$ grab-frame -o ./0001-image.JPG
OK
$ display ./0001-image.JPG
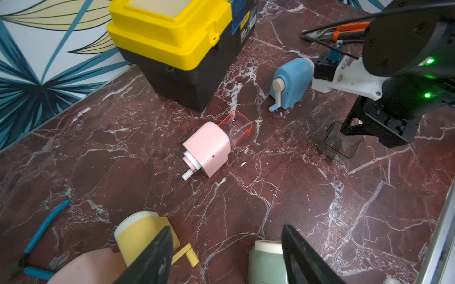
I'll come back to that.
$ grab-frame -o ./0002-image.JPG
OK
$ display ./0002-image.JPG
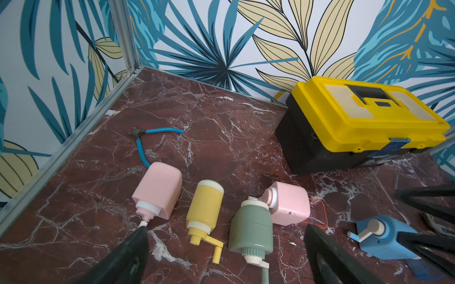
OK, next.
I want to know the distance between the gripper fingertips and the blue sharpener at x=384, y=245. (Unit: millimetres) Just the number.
387
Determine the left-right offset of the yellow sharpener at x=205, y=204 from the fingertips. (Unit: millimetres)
left 33
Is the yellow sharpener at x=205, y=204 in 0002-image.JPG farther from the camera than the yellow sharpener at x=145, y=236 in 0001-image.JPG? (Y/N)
Y
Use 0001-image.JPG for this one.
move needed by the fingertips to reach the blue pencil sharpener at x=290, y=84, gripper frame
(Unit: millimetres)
right 122, up 41, forward 259
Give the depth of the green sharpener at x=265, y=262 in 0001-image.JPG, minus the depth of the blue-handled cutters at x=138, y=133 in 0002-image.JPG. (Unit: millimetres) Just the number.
-184
